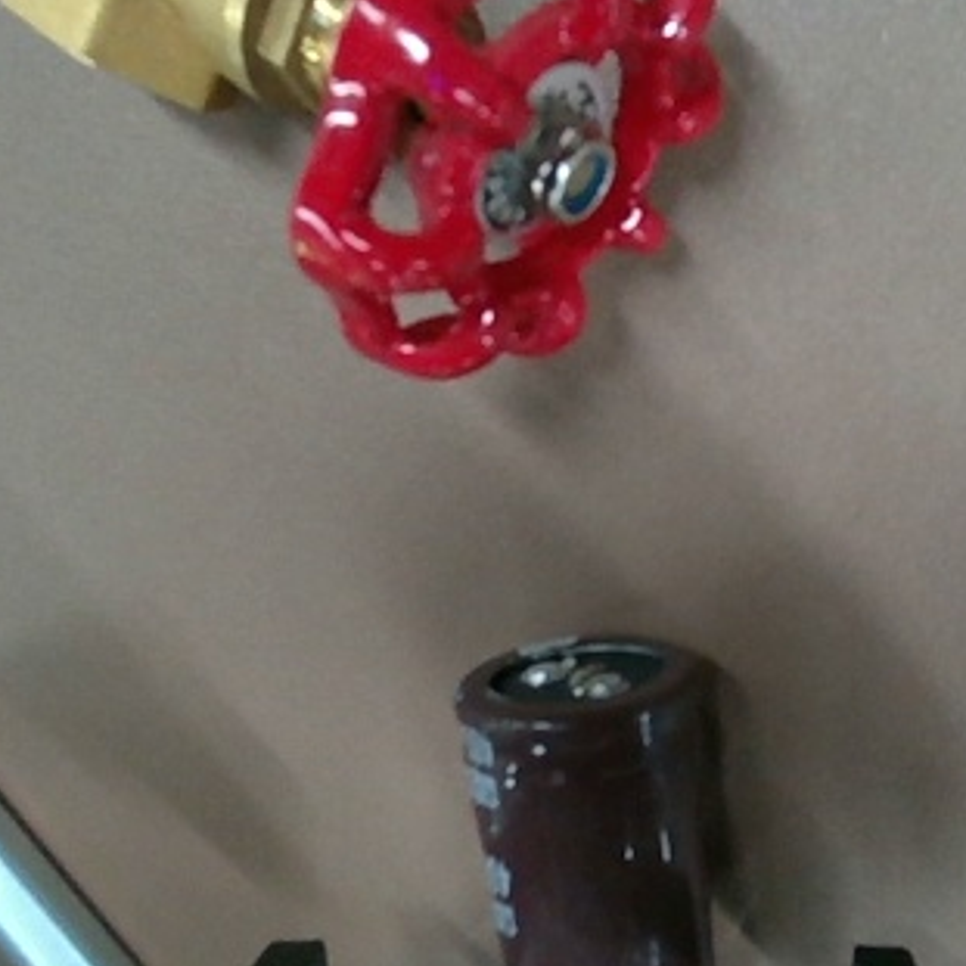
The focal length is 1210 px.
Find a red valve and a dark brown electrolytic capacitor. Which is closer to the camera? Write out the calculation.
Red valve: at (514, 119), depth ≈ 10.1 cm
Dark brown electrolytic capacitor: at (601, 896), depth ≈ 13.9 cm
Comparison: 10.1 < 13.9
Answer: red valve
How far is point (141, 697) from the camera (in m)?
0.176
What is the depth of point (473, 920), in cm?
17.6
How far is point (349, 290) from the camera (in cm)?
10.9
